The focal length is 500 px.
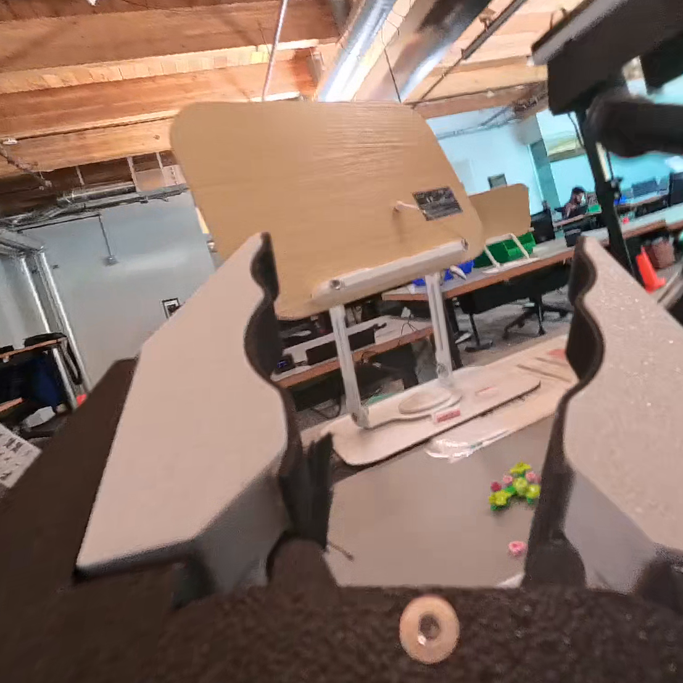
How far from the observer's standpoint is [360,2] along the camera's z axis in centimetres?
332.1

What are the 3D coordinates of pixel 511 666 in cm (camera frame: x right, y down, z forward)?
(1.7, 3.0, 4.9)

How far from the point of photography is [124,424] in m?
0.08

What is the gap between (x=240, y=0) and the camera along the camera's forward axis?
165.45 inches

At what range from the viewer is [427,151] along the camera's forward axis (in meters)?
0.62

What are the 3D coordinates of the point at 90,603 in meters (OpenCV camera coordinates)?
(-0.026, 0.028, 0.065)

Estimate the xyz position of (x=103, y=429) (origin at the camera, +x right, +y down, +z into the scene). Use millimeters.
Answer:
(-34, 12, 84)

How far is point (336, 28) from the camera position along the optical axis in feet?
14.65

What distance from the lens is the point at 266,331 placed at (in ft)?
0.34

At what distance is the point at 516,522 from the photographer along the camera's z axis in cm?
31.0

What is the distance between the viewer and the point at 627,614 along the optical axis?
5.0 centimetres

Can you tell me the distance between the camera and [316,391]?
186.6 centimetres
